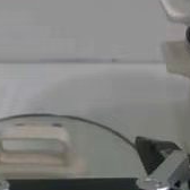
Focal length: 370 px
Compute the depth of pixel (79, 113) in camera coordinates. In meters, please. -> Around 0.58 meters.
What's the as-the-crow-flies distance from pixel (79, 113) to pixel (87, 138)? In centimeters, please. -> Around 7 centimeters.
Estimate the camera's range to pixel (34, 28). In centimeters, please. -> Around 73 centimeters.
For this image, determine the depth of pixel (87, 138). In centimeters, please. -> Around 52 centimeters.
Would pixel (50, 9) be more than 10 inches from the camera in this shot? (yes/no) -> Yes.
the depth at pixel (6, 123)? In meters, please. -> Around 0.55 meters.
